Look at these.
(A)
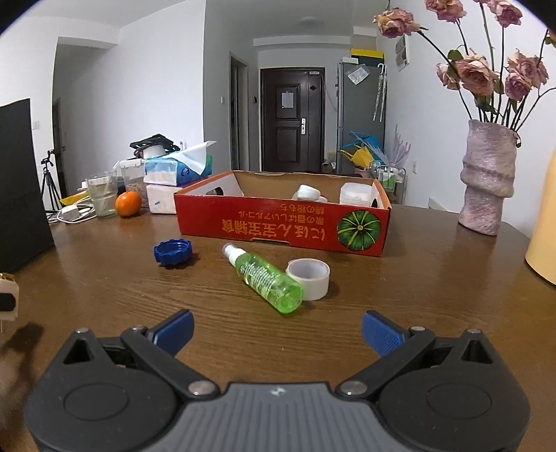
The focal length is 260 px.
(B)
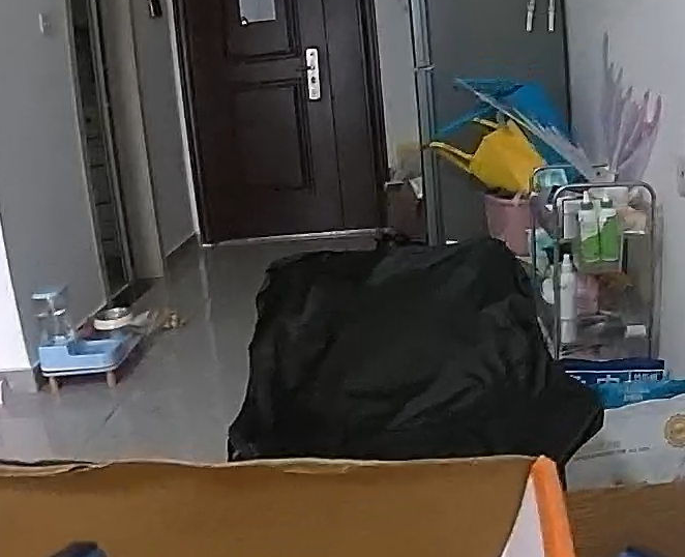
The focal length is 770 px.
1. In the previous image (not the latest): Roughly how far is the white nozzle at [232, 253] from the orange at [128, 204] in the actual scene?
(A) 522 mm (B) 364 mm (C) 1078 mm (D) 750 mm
(B)
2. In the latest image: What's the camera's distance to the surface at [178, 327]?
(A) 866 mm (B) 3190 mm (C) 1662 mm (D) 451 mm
(B)
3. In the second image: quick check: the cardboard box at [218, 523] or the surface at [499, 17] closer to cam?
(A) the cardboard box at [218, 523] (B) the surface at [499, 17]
(A)
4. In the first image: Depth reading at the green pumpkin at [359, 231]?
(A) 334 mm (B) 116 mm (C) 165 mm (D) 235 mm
(A)
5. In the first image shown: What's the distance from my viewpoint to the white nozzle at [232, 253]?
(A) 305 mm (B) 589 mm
(A)
